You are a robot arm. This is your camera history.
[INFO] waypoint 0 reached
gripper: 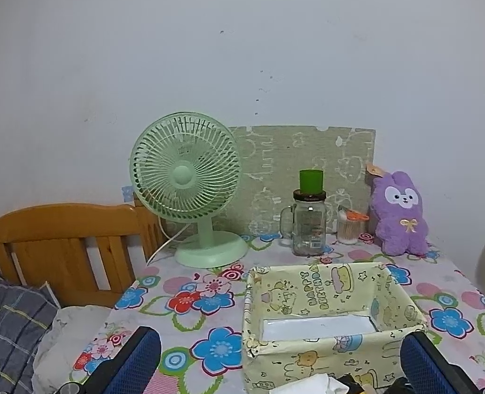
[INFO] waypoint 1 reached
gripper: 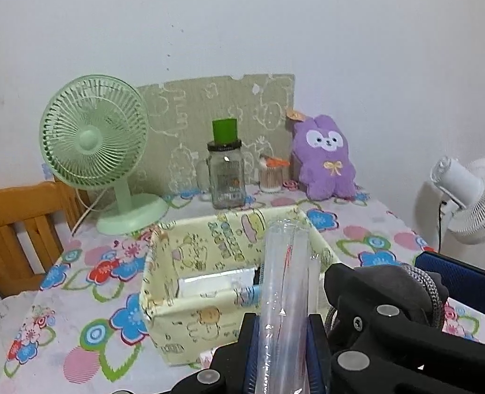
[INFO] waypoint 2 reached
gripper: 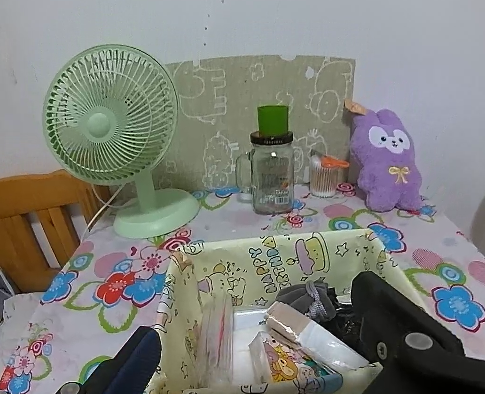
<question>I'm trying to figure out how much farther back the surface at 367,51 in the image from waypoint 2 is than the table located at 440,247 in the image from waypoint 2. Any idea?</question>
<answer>About 0.139 m.</answer>
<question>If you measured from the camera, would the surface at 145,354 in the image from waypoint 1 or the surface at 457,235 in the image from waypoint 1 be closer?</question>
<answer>The surface at 145,354 in the image from waypoint 1.</answer>
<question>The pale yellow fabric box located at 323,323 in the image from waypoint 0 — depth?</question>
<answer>About 0.379 m.</answer>
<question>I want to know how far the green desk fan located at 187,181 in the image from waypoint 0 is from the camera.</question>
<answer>About 0.517 m.</answer>
